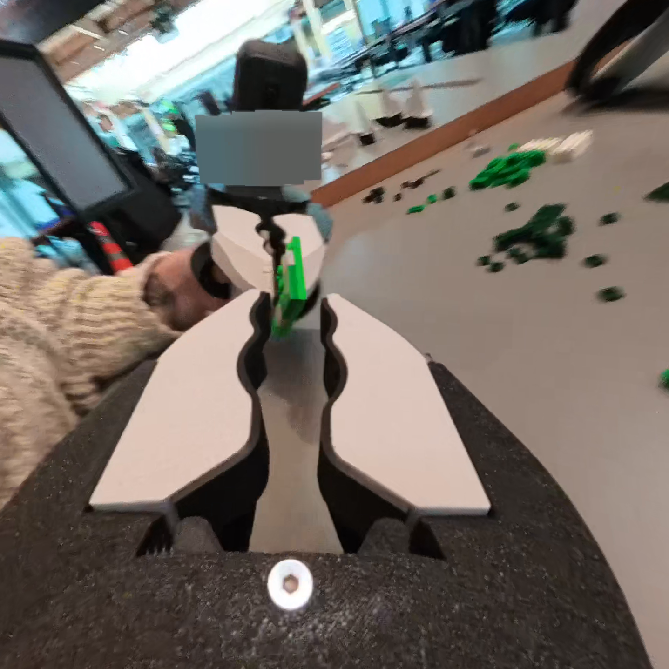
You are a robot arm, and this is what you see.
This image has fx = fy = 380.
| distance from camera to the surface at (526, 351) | 8.2 inches. |
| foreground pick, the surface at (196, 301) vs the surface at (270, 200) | The surface at (270, 200). |
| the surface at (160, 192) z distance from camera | 52.9 inches. |
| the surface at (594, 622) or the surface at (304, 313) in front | The surface at (594, 622). |
